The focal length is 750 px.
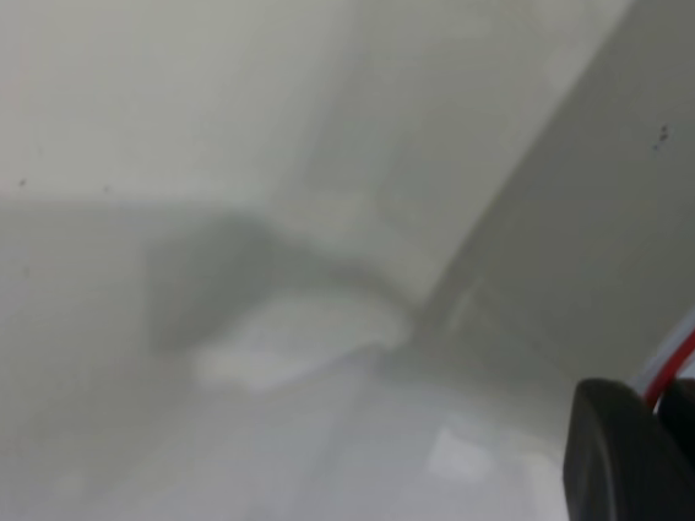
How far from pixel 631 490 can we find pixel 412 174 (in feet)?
0.356

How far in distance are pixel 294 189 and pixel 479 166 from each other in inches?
1.98

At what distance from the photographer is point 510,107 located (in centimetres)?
19.6

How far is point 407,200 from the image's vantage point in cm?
18.7

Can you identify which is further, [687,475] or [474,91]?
[474,91]

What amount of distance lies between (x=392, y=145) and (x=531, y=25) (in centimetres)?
5.1

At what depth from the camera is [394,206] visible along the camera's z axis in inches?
7.31

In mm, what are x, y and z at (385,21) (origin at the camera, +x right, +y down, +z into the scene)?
(9, -58, 183)

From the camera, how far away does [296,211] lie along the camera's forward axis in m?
0.177

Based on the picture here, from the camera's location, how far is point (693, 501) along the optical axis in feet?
0.288

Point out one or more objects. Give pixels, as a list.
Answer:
- red strip (693, 345)

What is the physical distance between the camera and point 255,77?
171 mm

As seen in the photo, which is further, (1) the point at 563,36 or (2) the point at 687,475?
(1) the point at 563,36

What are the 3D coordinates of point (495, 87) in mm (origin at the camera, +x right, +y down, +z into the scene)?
(38, -45, 194)

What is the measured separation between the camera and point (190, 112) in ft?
0.548

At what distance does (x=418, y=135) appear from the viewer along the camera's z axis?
0.187m

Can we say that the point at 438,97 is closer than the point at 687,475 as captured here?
No
